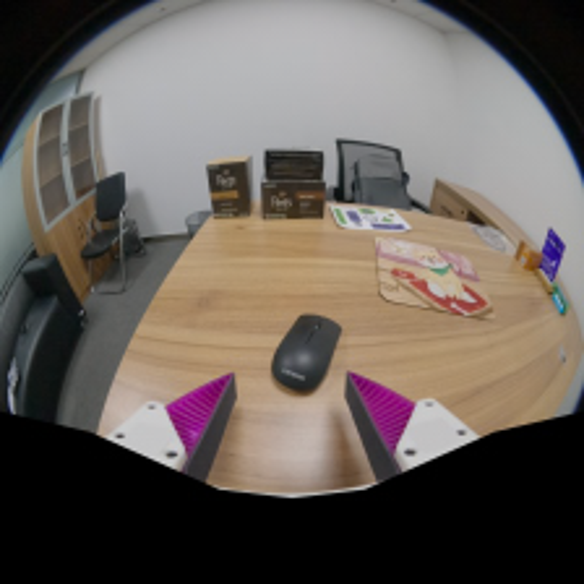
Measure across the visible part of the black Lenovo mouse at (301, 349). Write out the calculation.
Real size ≈ 5.4 cm
Edges: (282, 340), (327, 362)
Apparent size = √((327 − 282)² + (362 − 340)²) = 50 px
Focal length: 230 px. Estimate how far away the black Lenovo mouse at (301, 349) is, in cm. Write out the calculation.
Depth = focal length × real size / apparent size = 230 × 5.4 / 50 = 24.8 cm
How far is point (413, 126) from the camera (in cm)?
117.1
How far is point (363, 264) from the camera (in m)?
0.399
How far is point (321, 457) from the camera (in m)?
0.176
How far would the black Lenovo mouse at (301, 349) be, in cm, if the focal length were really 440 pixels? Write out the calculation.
Depth = focal length × real size / apparent size = 440 × 5.4 / 50 = 47.5 cm
